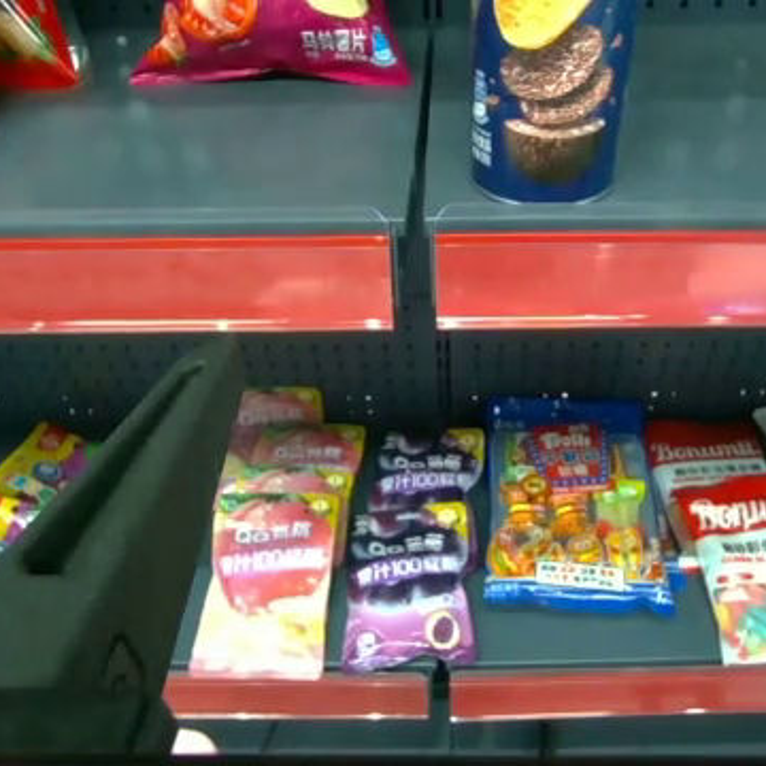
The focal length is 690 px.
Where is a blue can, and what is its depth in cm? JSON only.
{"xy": [554, 45], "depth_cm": 25.0}
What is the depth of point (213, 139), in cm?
35.2
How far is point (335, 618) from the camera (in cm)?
59.1
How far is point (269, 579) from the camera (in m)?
0.593
